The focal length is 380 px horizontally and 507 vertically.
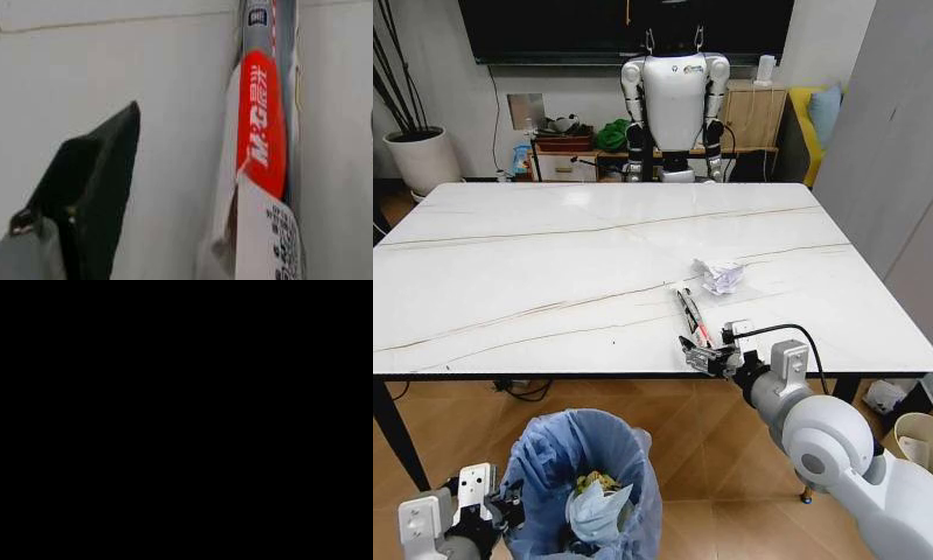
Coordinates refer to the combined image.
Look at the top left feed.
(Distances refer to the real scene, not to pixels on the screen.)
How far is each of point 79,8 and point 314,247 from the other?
0.565 ft

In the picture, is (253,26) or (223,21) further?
(223,21)

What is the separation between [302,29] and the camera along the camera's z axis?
0.18 meters

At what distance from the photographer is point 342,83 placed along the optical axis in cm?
15.9

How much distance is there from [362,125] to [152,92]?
0.303ft

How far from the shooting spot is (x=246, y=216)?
3.93 inches

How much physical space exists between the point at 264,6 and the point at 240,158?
2.20 inches

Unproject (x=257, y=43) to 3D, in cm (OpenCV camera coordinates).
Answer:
(2.5, -2.6, 13.2)

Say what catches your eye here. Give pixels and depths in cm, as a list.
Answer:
- long wrapper [264,109]: 11.7 cm

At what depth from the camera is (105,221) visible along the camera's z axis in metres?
0.10

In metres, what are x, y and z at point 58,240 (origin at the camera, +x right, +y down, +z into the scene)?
(-0.028, 0.017, 0.087)

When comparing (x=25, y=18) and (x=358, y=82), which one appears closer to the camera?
(x=358, y=82)

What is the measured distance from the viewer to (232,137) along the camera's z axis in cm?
11.4

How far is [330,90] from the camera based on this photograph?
0.519ft

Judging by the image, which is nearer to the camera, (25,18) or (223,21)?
(223,21)

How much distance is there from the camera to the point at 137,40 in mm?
203

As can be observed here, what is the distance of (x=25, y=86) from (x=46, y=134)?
0.03 meters

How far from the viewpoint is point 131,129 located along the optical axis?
0.13 metres
